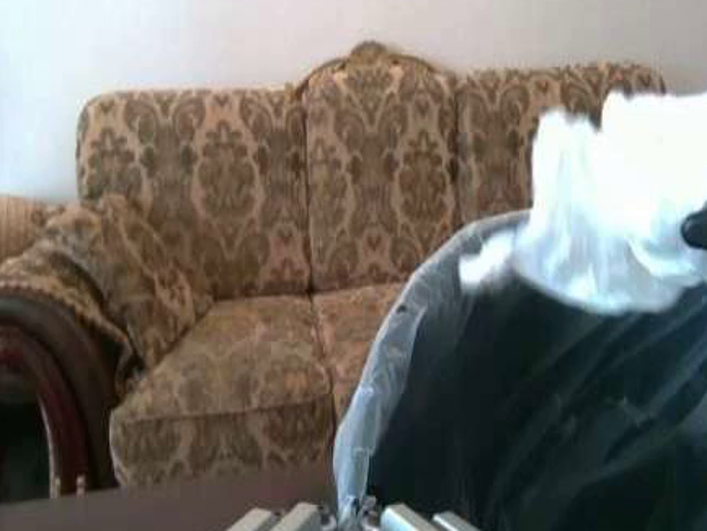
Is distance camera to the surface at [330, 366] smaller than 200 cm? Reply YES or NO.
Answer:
YES
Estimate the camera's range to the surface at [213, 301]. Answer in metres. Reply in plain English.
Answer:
Looking through the camera, the surface at [213, 301] is about 1.75 m away.
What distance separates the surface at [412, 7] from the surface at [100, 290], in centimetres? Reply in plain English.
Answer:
The estimated distance from the surface at [100, 290] to the surface at [412, 7] is 141 cm.
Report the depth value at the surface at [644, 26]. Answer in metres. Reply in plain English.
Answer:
The z-distance from the camera to the surface at [644, 26] is 2.28 m.
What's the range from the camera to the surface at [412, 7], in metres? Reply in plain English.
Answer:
Looking through the camera, the surface at [412, 7] is about 2.11 m away.
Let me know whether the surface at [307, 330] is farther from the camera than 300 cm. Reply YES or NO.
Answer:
NO
